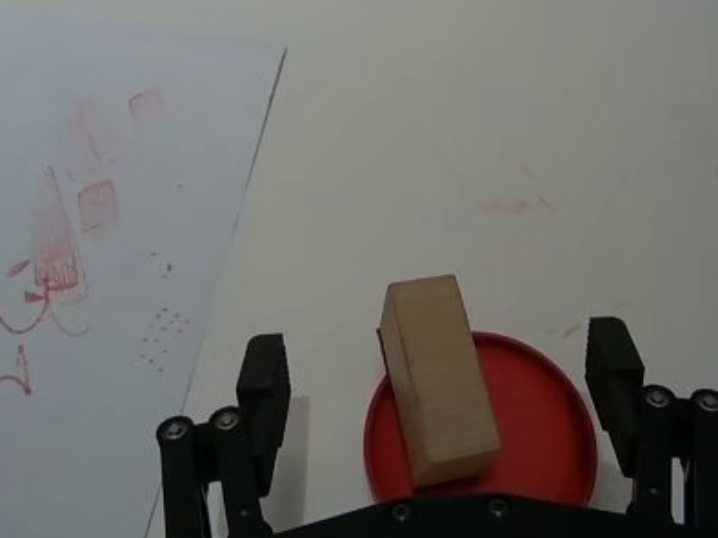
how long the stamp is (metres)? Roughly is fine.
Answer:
0.06 m.
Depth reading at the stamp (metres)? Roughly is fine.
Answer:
0.19 m.
